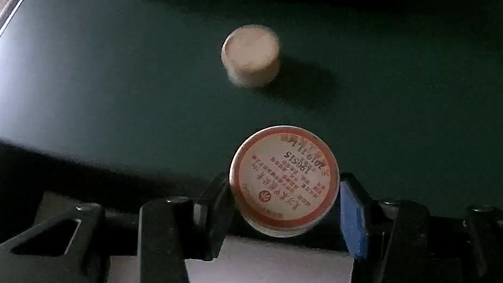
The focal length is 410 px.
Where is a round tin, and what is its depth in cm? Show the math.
Location: (283, 188)
Endpoints: (268, 128), (302, 233)
Apparent span = √((302 − 268)² + (233 − 128)²) = 110 px
Physical span ≈ 3.7 cm
Depth = focal length × physical span / apparent span = 410 × 3.7 / 110 = 13.8 cm
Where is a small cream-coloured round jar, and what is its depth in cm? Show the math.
Location: (249, 57)
Endpoints: (250, 24), (250, 88)
Apparent span = 88 − 24 = 64 px
Physical span ≈ 4.6 cm
Depth = focal length × physical span / apparent span = 410 × 4.6 / 64 = 29.5 cm
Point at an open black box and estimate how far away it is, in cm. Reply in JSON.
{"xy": [10, 172], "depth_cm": 22.6}
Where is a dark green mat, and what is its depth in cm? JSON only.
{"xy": [450, 59], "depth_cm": 29.4}
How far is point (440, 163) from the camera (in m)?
0.250
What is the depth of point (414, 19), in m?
0.317
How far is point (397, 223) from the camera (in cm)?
8.3
